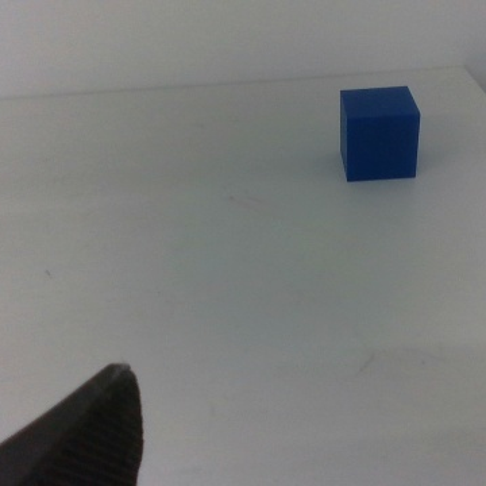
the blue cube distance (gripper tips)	34.2 centimeters
